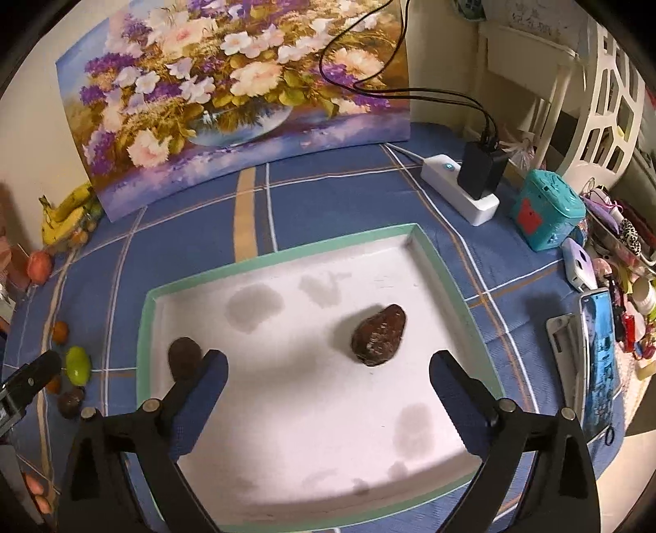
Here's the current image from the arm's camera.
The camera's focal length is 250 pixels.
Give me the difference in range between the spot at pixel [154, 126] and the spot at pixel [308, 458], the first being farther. 10.9cm
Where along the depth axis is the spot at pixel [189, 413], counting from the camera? 6.8cm
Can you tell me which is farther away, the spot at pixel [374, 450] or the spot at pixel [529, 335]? the spot at pixel [529, 335]
